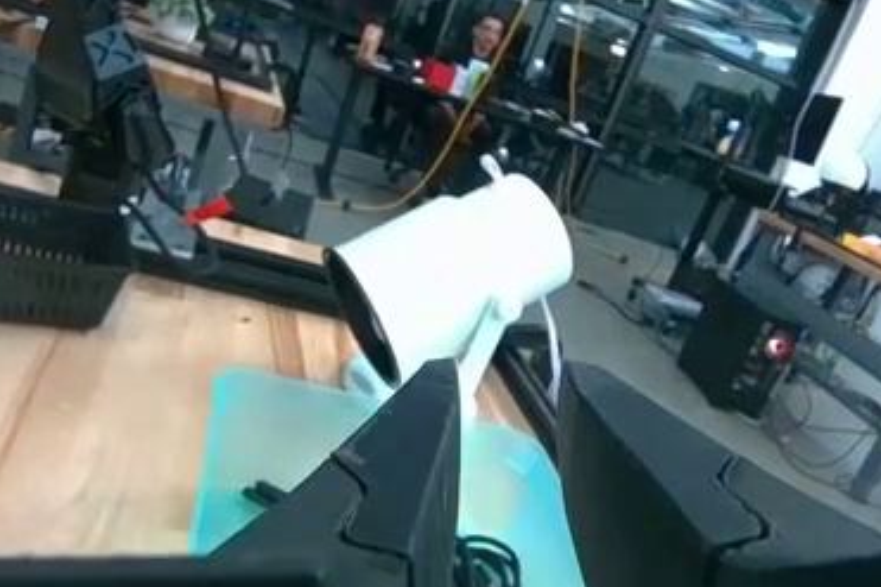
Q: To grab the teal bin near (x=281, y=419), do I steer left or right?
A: Left, judging by the image.
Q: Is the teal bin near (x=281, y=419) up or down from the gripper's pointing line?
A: Go down.
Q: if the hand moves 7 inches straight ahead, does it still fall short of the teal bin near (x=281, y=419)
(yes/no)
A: Yes.
